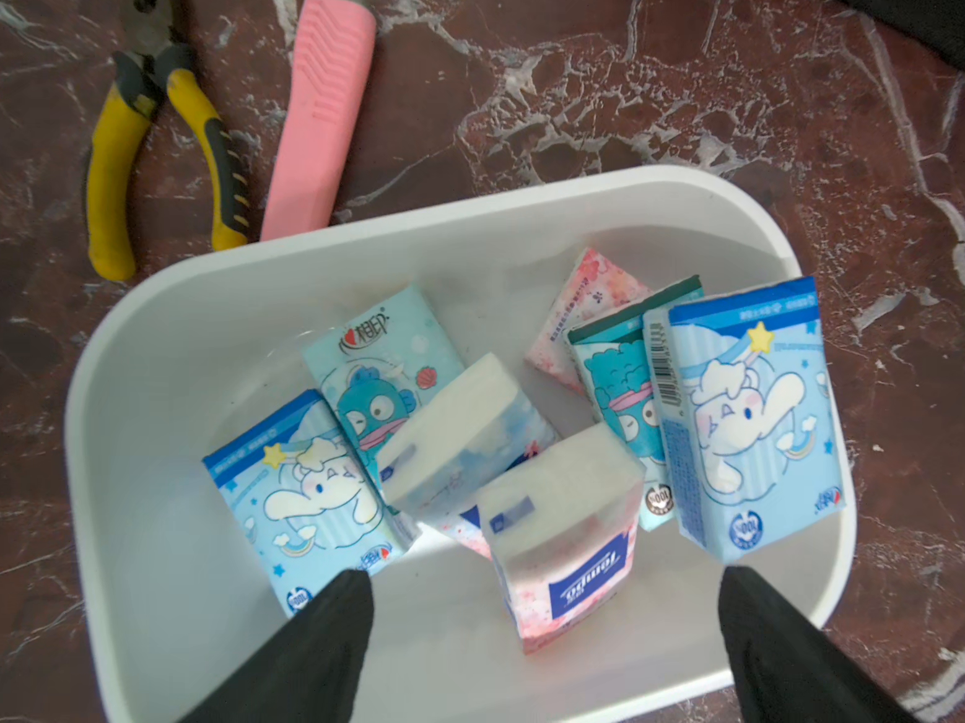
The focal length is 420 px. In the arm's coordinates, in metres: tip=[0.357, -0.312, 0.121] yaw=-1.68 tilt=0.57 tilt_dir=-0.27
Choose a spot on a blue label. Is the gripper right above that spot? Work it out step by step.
Blue label: pixel (580, 585)
Spot straight below the gripper: (536, 543)
Error right in the image ≈ 0.017 m
Error up in the image ≈ -0.021 m
Image right, in the arm's axes = (cos(yaw), sin(yaw)) = (cos(-1.68), sin(-1.68)) = (-0.109, -0.994)
Image up, in the arm's axes = (-sin(yaw), cos(yaw)) = (0.994, -0.109)
Move = error right * image right + error up * image up = 0.017 * (-0.109, -0.994) + (-0.021) * (0.994, -0.109) = (-0.023, -0.015) m
Target = tip + move = (0.357, -0.312) + (-0.023, -0.015) = (0.334, -0.327) m
Length of the move = sqrt((-0.023)^2 + (-0.015)^2) = 0.027 m
Lined up (within 0.02 m)? 0.027 >= 0.02, so no
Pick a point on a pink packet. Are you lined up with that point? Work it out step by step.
Pink packet: pixel (601, 288)
Spot straight below the gripper: (536, 543)
Error right in the image ≈ 0.031 m
Error up in the image ≈ 0.082 m
Image right, in the arm's axes = (cos(yaw), sin(yaw)) = (cos(-1.68), sin(-1.68)) = (-0.109, -0.994)
Image up, in the arm's axes = (-sin(yaw), cos(yaw)) = (0.994, -0.109)
Move = error right * image right + error up * image up = 0.031 * (-0.109, -0.994) + 0.082 * (0.994, -0.109) = (0.078, -0.040) m
Target = tip + move = (0.357, -0.312) + (0.078, -0.040) = (0.435, -0.352) m
Length of the move = sqrt(0.078^2 + (-0.040)^2) = 0.088 m
Lined up (within 0.02 m)? 0.088 >= 0.02, so no
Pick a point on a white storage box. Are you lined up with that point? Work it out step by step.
White storage box: pixel (188, 368)
Spot straight below the gripper: (536, 543)
Error right in the image ≈ -0.126 m
Error up in the image ≈ 0.050 m
Image right, in the arm's axes = (cos(yaw), sin(yaw)) = (cos(-1.68), sin(-1.68)) = (-0.109, -0.994)
Image up, in the arm's axes = (-sin(yaw), cos(yaw)) = (0.994, -0.109)
Move = error right * image right + error up * image up = -0.126 * (-0.109, -0.994) + 0.050 * (0.994, -0.109) = (0.063, 0.120) m
Target = tip + move = (0.357, -0.312) + (0.063, 0.120) = (0.420, -0.192) m
Length of the move = sqrt(0.063^2 + 0.120^2) = 0.136 m
Lined up (within 0.02 m)? 0.136 >= 0.02, so no
